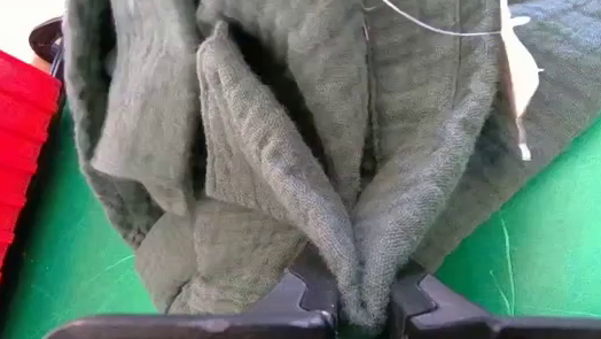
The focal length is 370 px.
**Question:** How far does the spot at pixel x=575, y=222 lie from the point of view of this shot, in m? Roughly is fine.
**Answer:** 0.11

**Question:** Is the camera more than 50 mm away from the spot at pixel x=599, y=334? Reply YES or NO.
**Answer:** NO

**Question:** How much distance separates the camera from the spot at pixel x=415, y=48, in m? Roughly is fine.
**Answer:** 0.12

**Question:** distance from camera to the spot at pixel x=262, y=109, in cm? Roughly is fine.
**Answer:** 11

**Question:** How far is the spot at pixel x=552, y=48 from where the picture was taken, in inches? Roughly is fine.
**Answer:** 5

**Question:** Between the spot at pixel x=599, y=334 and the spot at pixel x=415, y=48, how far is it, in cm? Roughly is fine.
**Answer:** 10

